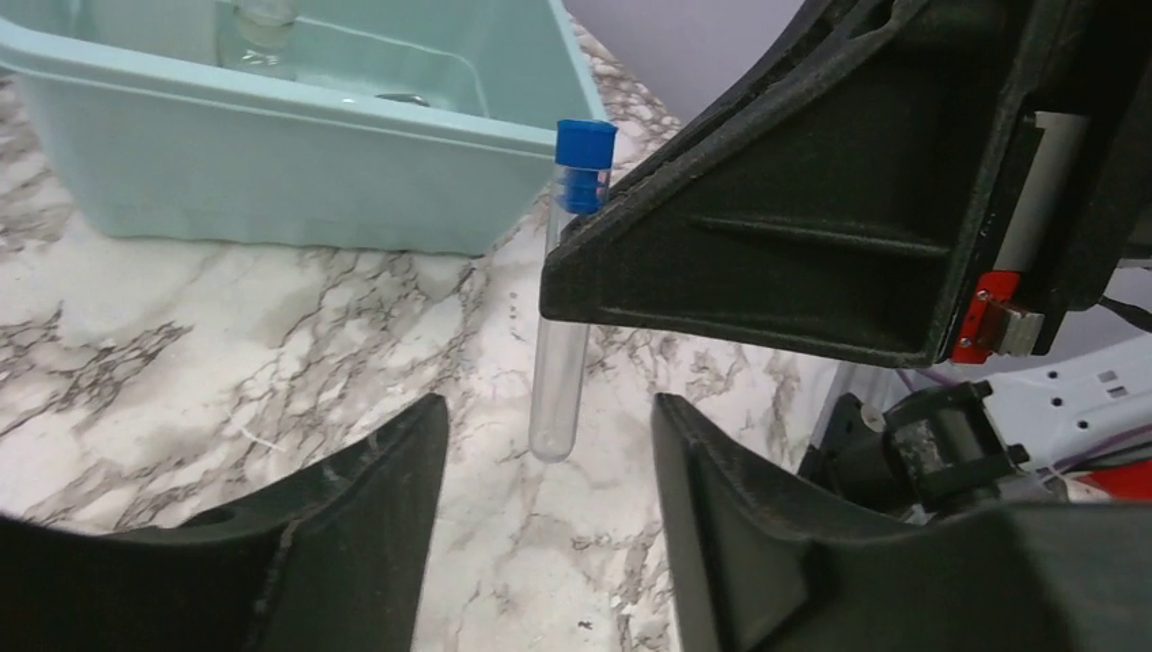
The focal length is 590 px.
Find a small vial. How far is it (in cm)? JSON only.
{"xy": [253, 40], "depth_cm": 35.4}
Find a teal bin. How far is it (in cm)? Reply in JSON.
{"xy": [201, 152], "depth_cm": 27.6}
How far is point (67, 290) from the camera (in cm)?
30.5
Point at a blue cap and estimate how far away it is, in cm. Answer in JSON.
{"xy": [586, 136], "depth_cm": 12.3}
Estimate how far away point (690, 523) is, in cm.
10.3
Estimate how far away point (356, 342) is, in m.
0.37
